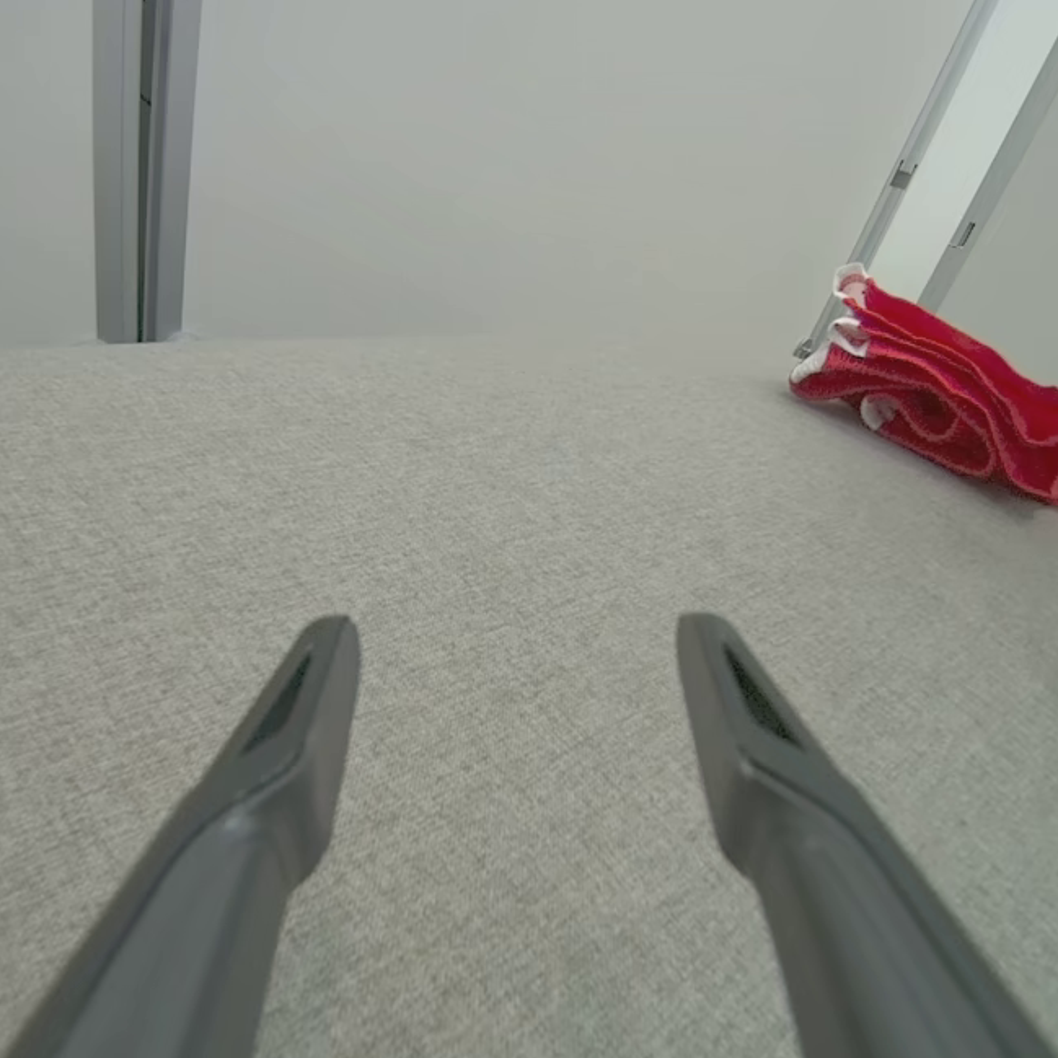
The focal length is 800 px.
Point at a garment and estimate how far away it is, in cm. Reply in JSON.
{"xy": [954, 398], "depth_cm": 41.0}
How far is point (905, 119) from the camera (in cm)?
106.6
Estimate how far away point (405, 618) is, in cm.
20.7
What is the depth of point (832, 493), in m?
0.37
